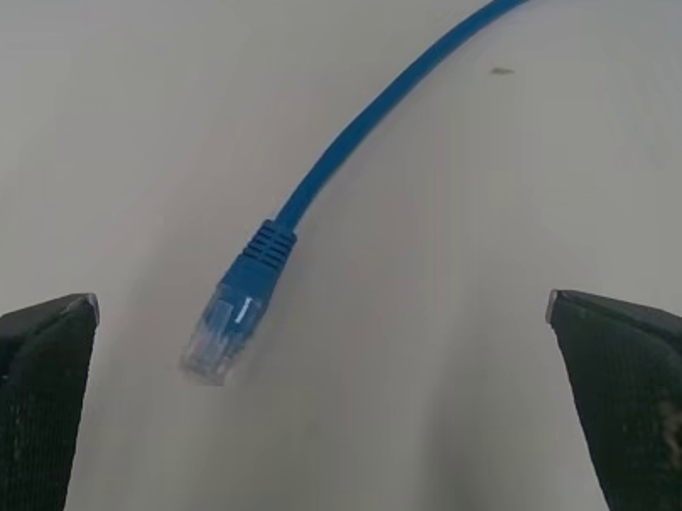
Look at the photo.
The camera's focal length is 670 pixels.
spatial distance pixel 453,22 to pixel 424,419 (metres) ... 0.12
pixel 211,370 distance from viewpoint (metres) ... 0.15
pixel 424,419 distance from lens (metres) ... 0.15
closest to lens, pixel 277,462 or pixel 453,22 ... pixel 277,462
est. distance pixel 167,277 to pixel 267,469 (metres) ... 0.05
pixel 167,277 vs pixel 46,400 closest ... pixel 46,400
